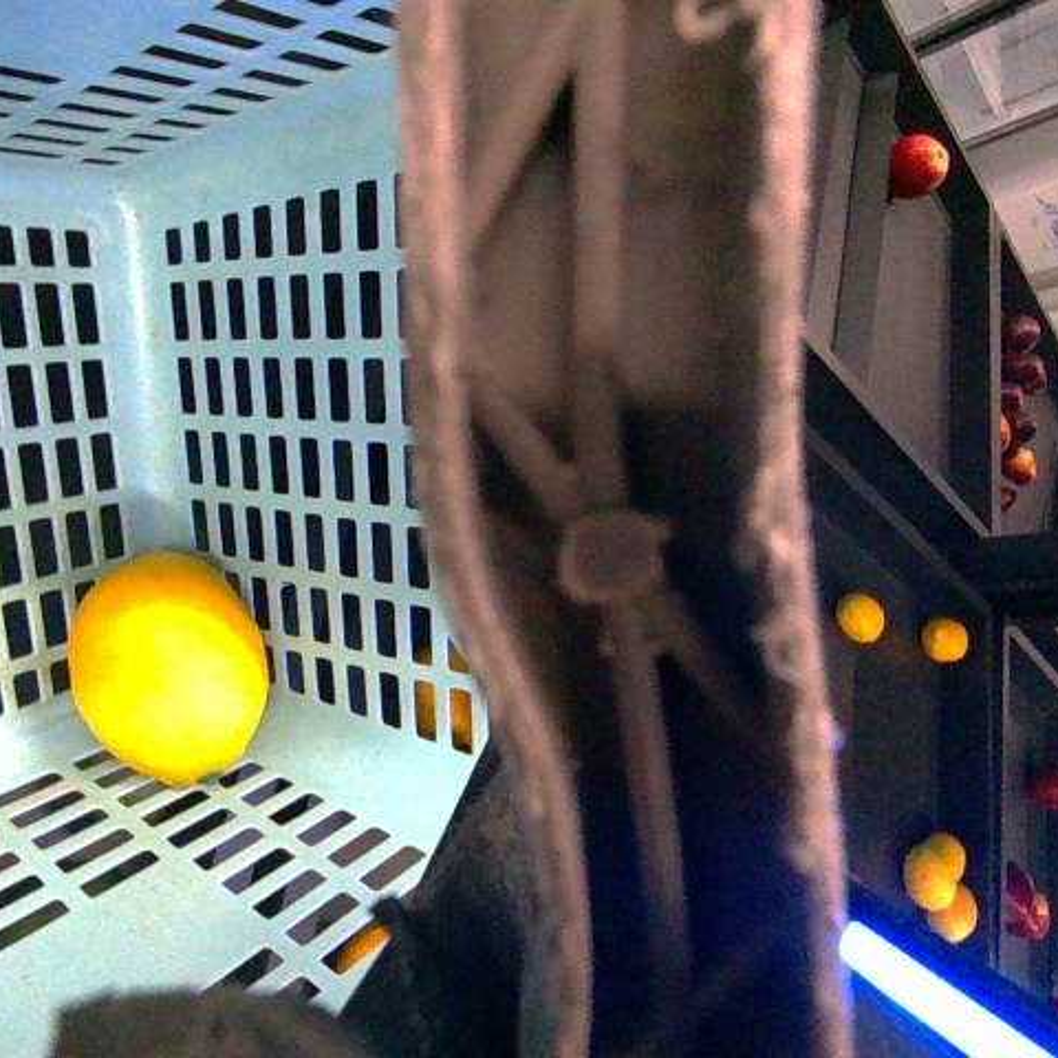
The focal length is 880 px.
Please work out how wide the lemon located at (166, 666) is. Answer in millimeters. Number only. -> 64
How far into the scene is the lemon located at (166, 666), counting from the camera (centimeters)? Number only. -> 29.1
